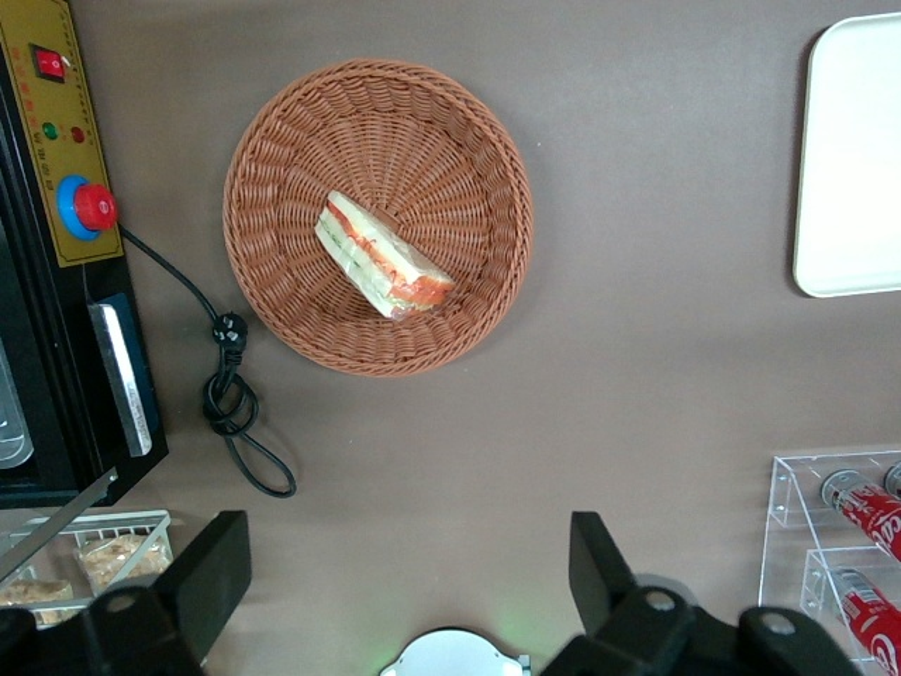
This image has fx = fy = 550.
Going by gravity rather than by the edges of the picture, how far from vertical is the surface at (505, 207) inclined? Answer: Approx. 26 degrees
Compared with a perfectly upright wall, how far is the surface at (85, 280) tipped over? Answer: Approx. 2 degrees
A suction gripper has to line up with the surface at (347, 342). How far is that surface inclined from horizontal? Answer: Approx. 57 degrees
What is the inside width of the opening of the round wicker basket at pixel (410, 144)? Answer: Approx. 27 cm
